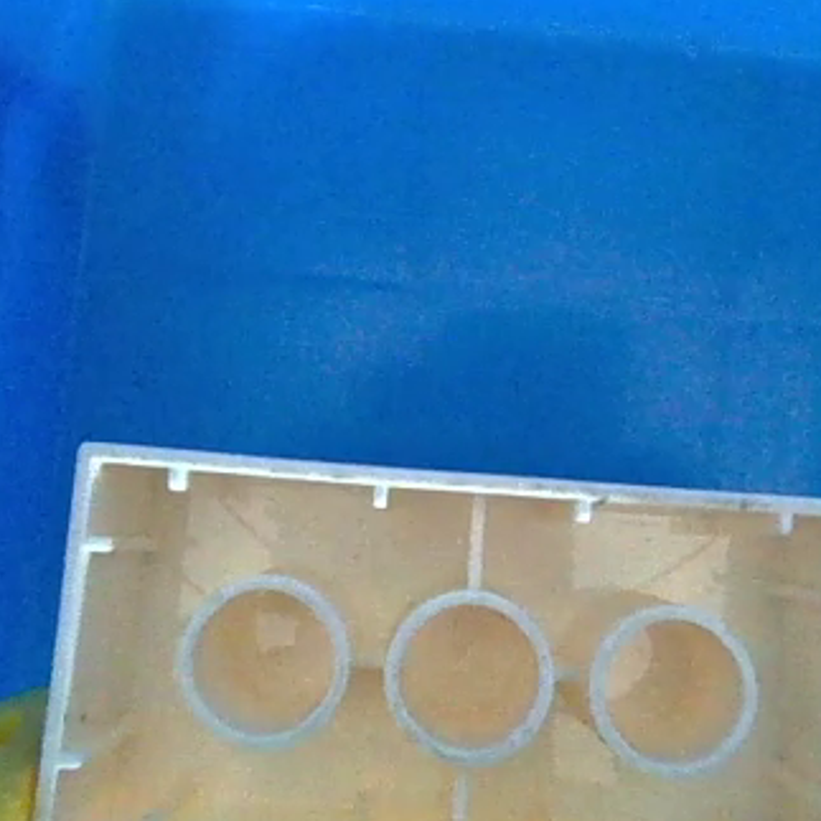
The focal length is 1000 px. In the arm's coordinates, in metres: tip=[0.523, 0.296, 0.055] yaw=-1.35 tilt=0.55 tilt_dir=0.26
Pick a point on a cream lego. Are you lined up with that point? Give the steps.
Cream lego: at (458, 679)
Where the gripper would land: (461, 740)
Error right in the picture ≈ 0.000 m
Error up in the picture ≈ 0.010 m
Picture right, in the arm's axes = (cos(yaw), sin(yaw)) = (cos(-1.35), sin(-1.35)) = (0.219, -0.976)
Picture up, in the arm's axes = (-sin(yaw), cos(yaw)) = (0.976, 0.219)
Move = error right * picture right + error up * picture up = 0.000 * (0.219, -0.976) + 0.010 * (0.976, 0.219) = (0.010, 0.002) m
Target = tip + move = (0.523, 0.296) + (0.010, 0.002) = (0.533, 0.298) m
Length of the move = sqrt(0.010^2 + 0.002^2) = 0.010 m
Lined up (within 0.02 m)? 0.010 < 0.02, so yes
